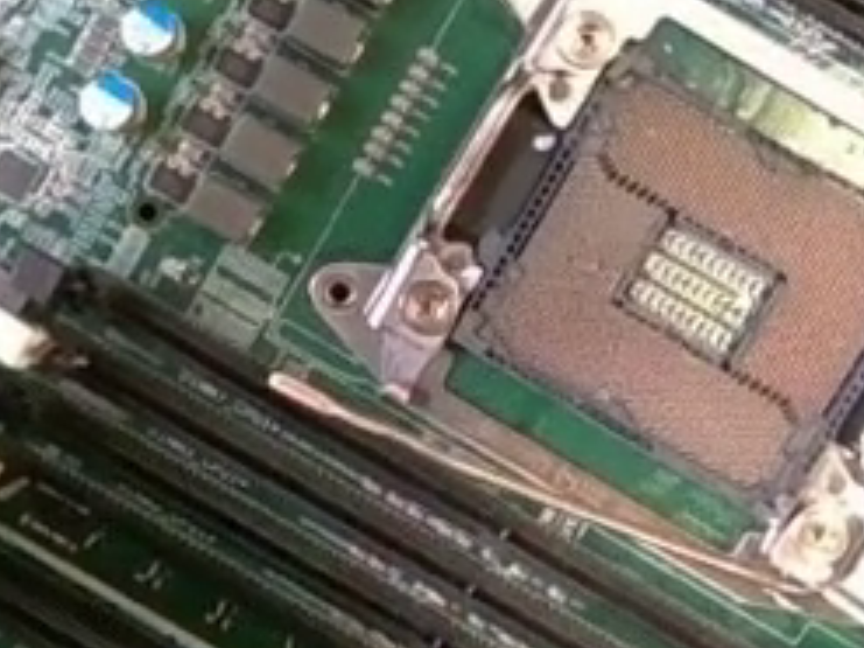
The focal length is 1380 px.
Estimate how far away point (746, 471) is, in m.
0.21
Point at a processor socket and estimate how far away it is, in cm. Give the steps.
Position in the image: (694, 285)
Opposite edges: (619, 430), (779, 147)
Apparent span = √((779 − 619)² + (430 − 147)²) = 325 px
Actual span ≈ 4.9 cm
Distance = focal length × actual span / apparent span = 1380 × 4.9 / 325 = 20.8 cm
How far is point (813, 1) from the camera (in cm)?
20.4
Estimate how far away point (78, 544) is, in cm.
19.8
